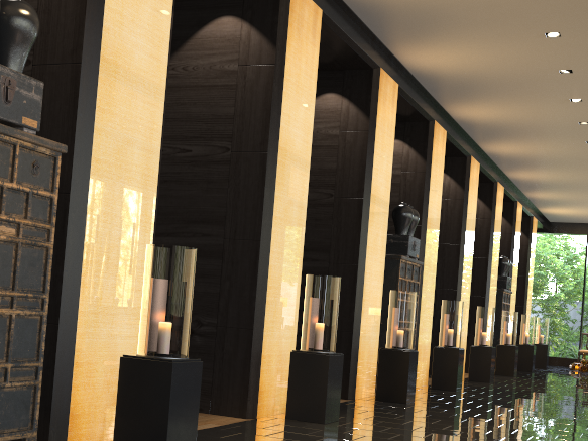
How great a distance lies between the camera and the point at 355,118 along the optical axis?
11325 millimetres

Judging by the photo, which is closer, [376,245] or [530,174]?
[376,245]

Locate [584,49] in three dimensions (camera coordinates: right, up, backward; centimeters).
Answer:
(343, 200, -1082)

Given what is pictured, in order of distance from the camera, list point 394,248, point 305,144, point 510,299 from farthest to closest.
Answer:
1. point 510,299
2. point 394,248
3. point 305,144

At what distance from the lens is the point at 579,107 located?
44.4 ft

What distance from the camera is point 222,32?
880 centimetres

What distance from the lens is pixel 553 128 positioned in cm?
1504

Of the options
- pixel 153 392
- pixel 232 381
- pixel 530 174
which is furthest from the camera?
pixel 530 174

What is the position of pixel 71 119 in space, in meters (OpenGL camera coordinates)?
(-1.42, 0.64, -5.73)

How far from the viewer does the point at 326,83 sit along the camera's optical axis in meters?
11.5

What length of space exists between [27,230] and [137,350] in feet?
3.89

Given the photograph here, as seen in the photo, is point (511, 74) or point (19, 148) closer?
point (19, 148)

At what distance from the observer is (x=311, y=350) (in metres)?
8.43

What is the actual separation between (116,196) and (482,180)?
14110 millimetres

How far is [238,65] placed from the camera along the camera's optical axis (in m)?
8.69

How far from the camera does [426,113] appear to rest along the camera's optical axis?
13.6 metres

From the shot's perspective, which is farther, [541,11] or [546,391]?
[546,391]

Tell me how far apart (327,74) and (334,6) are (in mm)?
1804

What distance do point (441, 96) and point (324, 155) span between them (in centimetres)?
293

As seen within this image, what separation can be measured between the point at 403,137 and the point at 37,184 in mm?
9545

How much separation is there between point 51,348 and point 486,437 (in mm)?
4448

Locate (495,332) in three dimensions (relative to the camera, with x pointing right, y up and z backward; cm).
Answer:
(462, -257, -2044)

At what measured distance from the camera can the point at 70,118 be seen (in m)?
5.73
